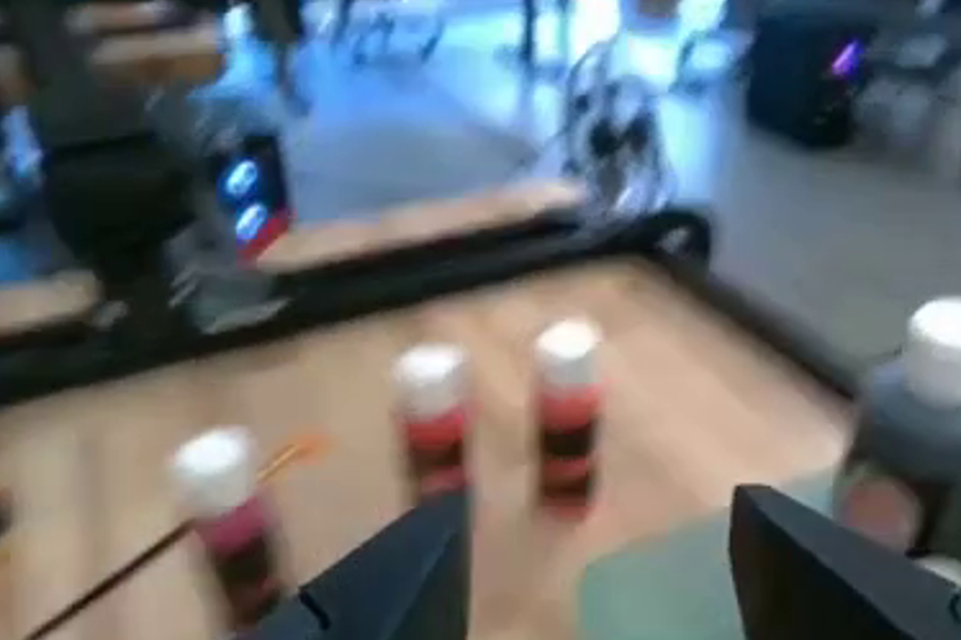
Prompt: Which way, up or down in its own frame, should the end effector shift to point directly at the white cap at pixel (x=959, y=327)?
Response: down

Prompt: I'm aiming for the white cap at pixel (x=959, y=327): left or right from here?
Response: right

